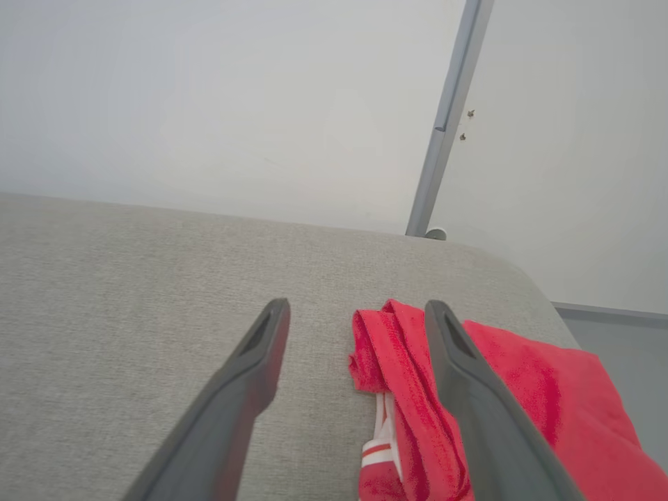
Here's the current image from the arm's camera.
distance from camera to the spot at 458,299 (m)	0.352
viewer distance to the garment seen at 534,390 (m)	0.237
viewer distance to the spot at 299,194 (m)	0.597
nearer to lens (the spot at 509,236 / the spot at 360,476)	spot at 360,476
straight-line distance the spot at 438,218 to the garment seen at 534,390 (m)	0.500
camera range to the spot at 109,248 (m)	0.343
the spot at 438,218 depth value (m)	0.702
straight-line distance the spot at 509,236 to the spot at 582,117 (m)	0.265
